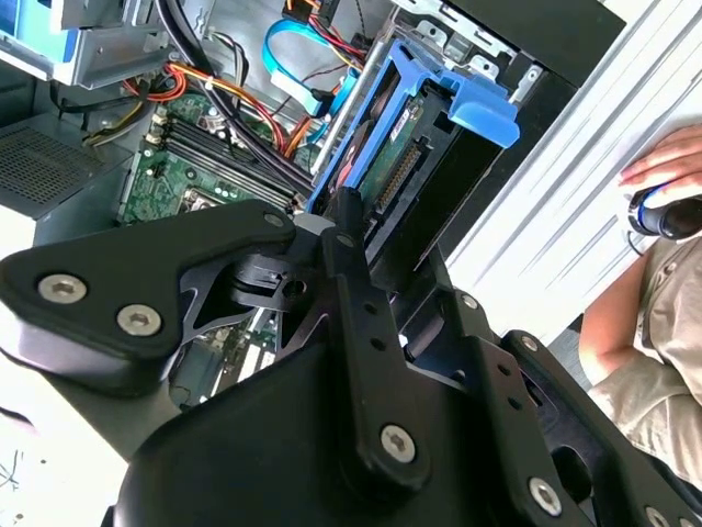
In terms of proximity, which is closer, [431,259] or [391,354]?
[391,354]

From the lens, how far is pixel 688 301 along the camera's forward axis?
547mm

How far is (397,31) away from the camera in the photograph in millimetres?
244

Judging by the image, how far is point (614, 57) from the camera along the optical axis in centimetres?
37.9

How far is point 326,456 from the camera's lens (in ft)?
0.216

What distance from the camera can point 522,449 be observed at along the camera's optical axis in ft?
0.244

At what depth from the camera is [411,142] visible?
0.420ft

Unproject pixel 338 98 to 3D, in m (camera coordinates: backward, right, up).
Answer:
(-0.324, -0.009, 0.122)

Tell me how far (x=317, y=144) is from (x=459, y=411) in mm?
304

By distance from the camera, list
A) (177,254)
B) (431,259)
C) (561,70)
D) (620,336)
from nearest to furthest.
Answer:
(177,254) → (431,259) → (561,70) → (620,336)

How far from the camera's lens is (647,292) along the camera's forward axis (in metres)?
0.630

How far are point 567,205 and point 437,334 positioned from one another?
393 mm

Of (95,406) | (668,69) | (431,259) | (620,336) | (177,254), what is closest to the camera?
(95,406)

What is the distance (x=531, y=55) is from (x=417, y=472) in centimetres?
22.5

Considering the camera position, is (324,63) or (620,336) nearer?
(324,63)

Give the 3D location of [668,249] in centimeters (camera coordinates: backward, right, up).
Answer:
(-60.1, 44.6, 1.6)

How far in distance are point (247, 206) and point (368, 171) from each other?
0.059 metres

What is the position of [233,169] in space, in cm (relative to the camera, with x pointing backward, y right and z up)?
(-41.8, -11.3, 8.8)

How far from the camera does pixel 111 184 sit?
40.8 cm

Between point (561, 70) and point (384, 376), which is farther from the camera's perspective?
point (561, 70)

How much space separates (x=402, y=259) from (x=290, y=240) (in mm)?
43

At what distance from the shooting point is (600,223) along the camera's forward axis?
458 millimetres

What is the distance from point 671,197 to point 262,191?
1.250ft
